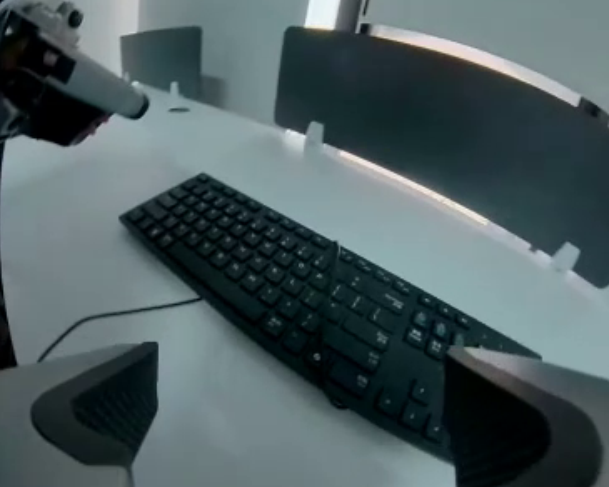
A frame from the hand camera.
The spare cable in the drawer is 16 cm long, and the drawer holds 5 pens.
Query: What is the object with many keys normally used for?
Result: typing on a computer
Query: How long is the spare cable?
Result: 16 cm
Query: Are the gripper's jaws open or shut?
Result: The gripper's jaws are open.
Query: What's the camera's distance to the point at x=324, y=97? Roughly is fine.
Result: About 468 mm.
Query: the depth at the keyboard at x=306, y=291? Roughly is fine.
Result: About 206 mm.
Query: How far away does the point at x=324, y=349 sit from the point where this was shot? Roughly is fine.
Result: About 172 mm.
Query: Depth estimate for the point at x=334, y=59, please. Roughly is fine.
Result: About 416 mm.
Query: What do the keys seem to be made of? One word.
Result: plastic
